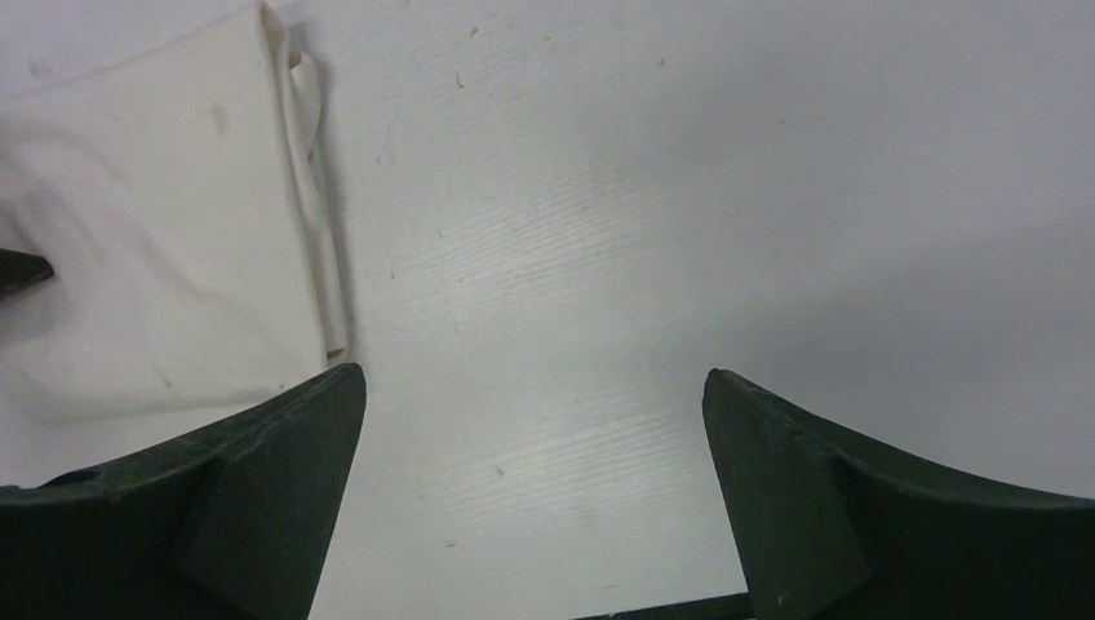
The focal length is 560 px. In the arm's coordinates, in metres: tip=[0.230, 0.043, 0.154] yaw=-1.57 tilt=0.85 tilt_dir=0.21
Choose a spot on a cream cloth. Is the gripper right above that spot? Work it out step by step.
Cream cloth: at (162, 180)
Spot straight below the gripper: (603, 330)
Error right in the image ≈ -0.286 m
Error up in the image ≈ 0.092 m
Image right, in the arm's axes = (cos(yaw), sin(yaw)) = (cos(-1.57), sin(-1.57)) = (0.001, -1.000)
Image up, in the arm's axes = (-sin(yaw), cos(yaw)) = (1.000, 0.001)
Move = error right × image right + error up × image up = -0.286 × (0.001, -1.000) + 0.092 × (1.000, 0.001) = (0.092, 0.286) m
New position = tip + move = (0.230, 0.043) + (0.092, 0.286) = (0.322, 0.329) m
Length of the move = √(0.092² + 0.286²) = 0.300 m
Lined up (within 0.02 m)? 0.300 ≥ 0.02, so no
